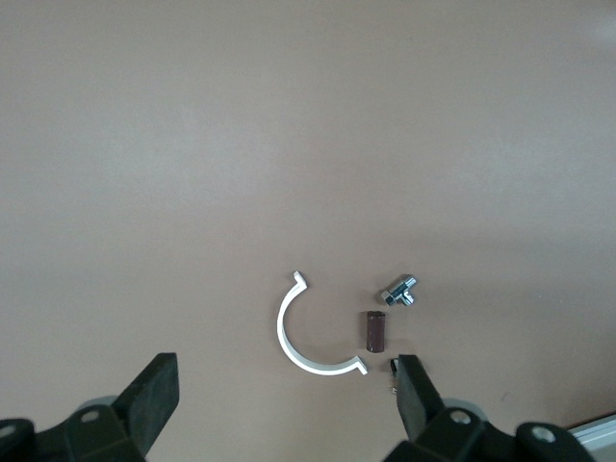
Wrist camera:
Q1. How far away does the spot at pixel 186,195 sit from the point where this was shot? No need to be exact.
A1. approximately 24 inches

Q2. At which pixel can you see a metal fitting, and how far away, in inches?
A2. 400,291, 23 inches

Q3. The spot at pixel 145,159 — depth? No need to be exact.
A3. approximately 23 inches

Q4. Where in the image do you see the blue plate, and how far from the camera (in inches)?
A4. I don't see a blue plate.

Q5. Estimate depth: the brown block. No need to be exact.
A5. approximately 23 inches

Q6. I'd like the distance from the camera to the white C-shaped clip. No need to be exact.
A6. approximately 24 inches

